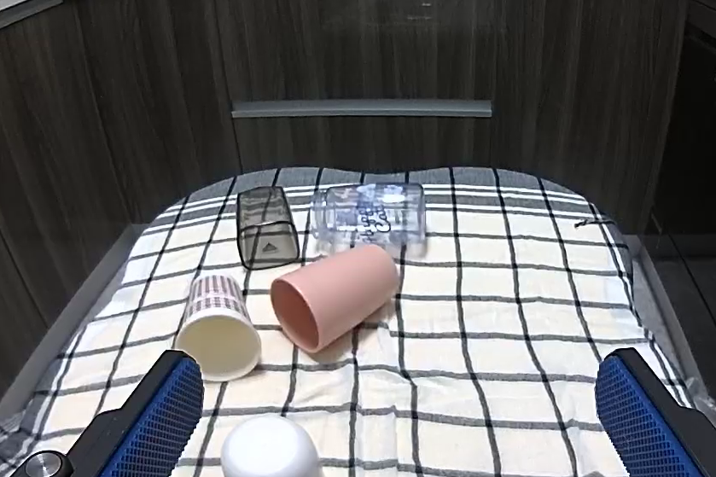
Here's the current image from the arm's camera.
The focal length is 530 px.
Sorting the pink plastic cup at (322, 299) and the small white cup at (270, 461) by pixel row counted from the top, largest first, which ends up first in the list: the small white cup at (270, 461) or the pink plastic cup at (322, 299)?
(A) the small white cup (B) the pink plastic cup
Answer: (A)
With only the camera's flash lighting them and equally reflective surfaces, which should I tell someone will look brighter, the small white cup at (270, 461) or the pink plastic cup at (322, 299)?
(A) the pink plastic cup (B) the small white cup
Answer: (B)
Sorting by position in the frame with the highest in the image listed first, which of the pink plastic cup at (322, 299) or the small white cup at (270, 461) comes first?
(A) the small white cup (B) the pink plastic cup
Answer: (B)
